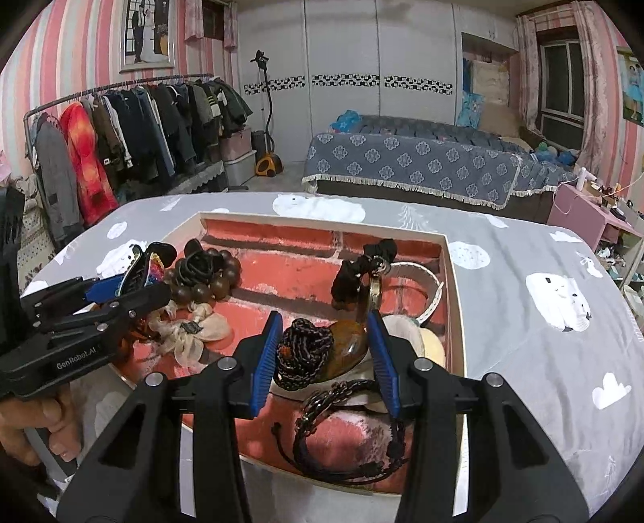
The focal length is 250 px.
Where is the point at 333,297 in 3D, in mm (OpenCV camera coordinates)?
(10, 35, 210)

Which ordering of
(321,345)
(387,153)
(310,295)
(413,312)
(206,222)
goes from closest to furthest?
(321,345)
(413,312)
(310,295)
(206,222)
(387,153)

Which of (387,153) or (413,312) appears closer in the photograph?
(413,312)

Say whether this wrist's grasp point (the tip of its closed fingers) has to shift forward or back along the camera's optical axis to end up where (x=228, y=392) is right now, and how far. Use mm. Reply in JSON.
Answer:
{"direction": "back", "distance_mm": 64}

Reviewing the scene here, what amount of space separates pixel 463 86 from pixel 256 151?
289.7 cm

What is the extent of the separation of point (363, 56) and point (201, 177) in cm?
243.2

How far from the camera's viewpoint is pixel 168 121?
1324 mm

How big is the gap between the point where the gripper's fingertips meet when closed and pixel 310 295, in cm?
10.0

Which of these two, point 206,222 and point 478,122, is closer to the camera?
point 206,222

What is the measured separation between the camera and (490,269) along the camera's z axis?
0.24 m

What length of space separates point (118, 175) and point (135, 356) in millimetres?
1852

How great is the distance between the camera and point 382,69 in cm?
240.1

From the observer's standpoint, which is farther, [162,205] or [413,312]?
[162,205]

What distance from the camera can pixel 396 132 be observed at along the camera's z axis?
223.5 cm

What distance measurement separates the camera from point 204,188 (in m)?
2.13

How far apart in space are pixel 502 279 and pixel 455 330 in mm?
124

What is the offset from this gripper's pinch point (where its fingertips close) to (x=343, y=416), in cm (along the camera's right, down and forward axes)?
(1.3, 6.5, 0.5)

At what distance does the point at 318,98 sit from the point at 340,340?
3.40 metres

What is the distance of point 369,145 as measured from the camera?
1.23 meters

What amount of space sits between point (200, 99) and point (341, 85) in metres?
1.86

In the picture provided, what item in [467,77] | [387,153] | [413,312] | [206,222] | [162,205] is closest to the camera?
[413,312]

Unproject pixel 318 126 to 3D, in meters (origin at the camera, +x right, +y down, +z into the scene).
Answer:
(-0.044, -1.734, 3.009)

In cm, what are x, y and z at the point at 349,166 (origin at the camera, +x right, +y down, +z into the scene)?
(15.4, -49.6, 131.4)

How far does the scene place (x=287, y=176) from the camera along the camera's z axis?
289.0 cm

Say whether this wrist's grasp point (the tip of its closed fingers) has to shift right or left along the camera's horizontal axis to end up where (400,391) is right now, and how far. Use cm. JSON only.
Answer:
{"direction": "right", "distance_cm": 2.3}

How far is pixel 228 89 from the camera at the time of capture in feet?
6.26

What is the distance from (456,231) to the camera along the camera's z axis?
305 mm
